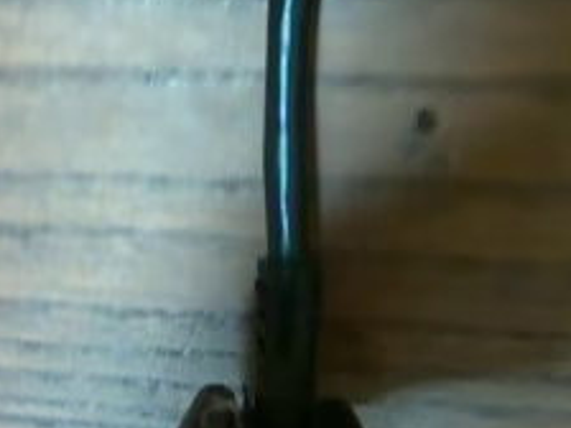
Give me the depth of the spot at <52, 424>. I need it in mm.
~114 millimeters
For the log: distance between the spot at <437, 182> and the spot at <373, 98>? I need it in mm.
~12 millimeters
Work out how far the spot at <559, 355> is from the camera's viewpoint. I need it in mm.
~100 millimeters
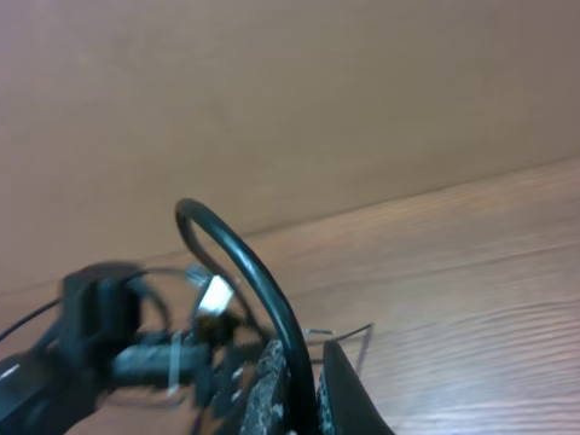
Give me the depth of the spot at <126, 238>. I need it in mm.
~857 millimeters
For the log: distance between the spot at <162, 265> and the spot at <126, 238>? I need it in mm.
~94 millimeters
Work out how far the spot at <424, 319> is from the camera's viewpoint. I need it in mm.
~585 millimeters
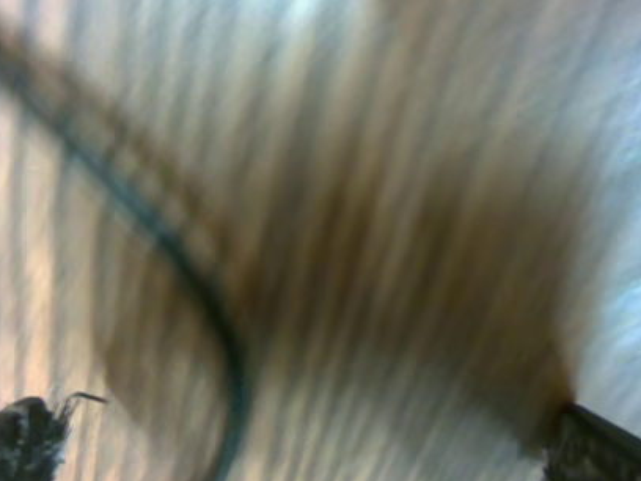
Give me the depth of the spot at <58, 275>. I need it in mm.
~104 millimeters
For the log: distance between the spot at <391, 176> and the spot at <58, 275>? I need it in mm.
~71 millimeters
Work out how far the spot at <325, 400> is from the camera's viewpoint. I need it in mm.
~105 millimeters
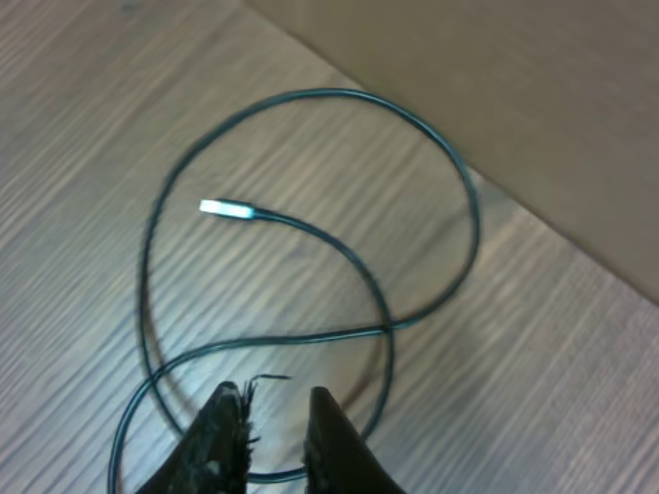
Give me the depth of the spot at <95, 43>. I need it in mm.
~296 millimeters
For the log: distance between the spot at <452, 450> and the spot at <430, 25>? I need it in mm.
~235 millimeters
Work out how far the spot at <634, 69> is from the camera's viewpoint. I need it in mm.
~191 millimeters
